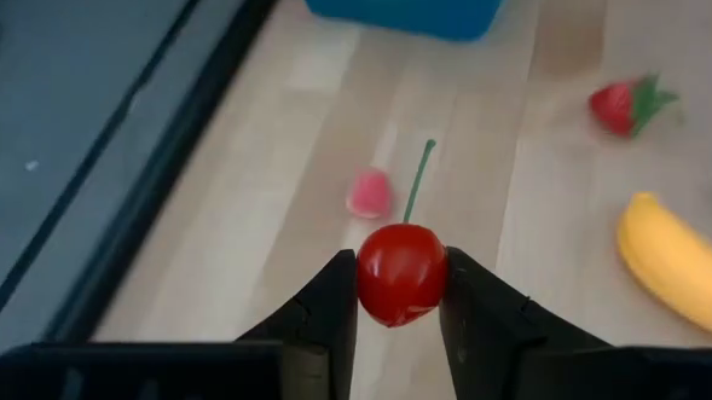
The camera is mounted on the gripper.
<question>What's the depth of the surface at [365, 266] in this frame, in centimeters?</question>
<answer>About 9.3 cm</answer>
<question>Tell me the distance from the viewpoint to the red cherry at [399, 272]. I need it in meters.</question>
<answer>About 0.089 m</answer>
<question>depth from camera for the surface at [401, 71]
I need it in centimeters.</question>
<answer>About 31.2 cm</answer>
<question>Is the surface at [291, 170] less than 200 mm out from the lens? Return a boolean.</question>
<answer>False</answer>
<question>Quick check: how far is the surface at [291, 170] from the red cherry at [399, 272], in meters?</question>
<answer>About 0.213 m</answer>
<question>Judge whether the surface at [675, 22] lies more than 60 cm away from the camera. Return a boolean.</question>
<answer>False</answer>
